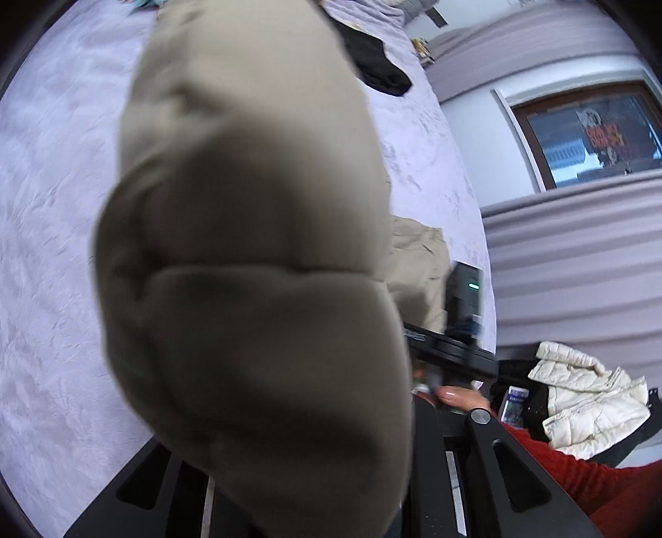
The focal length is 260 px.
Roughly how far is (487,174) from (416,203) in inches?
41.28

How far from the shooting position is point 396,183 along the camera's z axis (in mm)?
497

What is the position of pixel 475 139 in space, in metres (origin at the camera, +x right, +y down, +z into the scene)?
(0.874, -0.876, 1.208)

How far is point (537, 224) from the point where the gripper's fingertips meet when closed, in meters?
1.292

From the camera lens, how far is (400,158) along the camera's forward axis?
0.529 metres

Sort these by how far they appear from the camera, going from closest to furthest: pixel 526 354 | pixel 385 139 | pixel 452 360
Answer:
pixel 452 360 → pixel 385 139 → pixel 526 354

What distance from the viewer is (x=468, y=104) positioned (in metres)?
1.197

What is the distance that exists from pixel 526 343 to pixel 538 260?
39.5 cm

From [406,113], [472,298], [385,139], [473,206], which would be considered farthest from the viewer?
[473,206]

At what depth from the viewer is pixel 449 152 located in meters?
0.767

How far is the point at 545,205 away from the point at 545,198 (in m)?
0.032

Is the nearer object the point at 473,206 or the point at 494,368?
the point at 494,368

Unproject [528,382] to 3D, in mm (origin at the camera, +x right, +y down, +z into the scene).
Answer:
(835, 423, 797)

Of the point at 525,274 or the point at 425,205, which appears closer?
the point at 425,205

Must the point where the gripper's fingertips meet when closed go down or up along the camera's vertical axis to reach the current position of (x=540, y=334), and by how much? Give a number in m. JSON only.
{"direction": "down", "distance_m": 0.202}

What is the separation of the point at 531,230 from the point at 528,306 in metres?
0.363

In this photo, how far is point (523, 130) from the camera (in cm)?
105.3

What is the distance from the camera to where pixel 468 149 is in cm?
125.5

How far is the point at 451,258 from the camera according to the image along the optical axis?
0.619 m

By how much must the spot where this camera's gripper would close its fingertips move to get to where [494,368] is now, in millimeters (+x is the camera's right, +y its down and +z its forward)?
(166, 53, 83)

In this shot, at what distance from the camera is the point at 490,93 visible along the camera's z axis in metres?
1.065

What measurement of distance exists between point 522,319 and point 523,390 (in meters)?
0.334

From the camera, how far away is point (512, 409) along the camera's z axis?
782 mm

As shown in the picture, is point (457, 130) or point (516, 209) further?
point (457, 130)

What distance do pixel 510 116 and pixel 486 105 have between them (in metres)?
0.192

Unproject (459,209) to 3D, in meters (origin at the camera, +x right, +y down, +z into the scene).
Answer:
(0.399, -0.230, 0.710)
